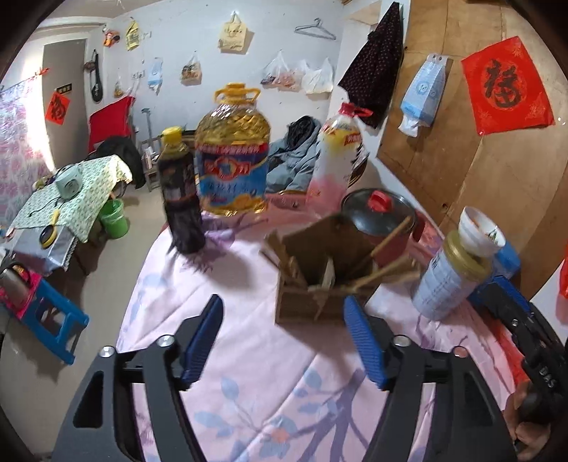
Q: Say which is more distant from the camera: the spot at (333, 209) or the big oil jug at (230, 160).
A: The spot at (333, 209).
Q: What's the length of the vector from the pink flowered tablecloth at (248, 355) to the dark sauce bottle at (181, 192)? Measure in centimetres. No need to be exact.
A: Somewhere around 31 cm.
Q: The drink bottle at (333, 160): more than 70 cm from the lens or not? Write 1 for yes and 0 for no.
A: 0
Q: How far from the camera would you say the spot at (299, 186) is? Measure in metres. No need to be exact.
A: Approximately 0.98 m.
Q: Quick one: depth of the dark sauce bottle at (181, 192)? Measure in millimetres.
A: 357 mm.
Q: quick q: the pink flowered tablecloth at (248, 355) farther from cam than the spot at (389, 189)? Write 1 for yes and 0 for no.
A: 0
